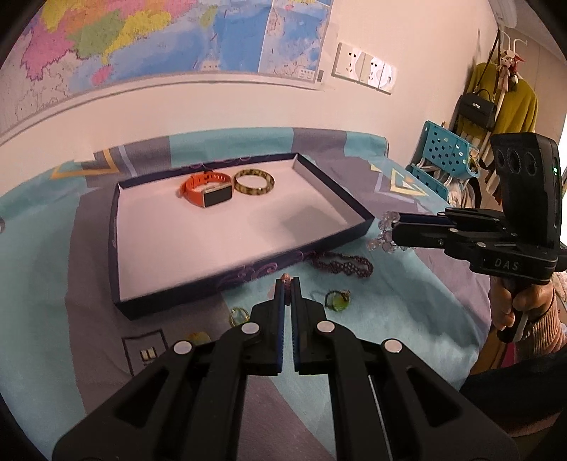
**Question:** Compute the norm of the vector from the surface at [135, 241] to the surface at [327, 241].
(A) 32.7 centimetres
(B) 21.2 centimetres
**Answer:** (B) 21.2 centimetres

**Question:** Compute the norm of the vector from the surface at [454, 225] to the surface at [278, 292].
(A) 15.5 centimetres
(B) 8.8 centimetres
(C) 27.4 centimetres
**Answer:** (A) 15.5 centimetres

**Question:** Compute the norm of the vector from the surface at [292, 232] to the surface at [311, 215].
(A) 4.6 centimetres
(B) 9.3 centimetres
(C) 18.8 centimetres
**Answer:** (A) 4.6 centimetres

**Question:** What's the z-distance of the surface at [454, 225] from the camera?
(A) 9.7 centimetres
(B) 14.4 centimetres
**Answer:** (B) 14.4 centimetres

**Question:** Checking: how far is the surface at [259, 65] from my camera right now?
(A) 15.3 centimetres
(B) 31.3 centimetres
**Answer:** (B) 31.3 centimetres

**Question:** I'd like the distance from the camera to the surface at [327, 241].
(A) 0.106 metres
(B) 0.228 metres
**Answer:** (B) 0.228 metres

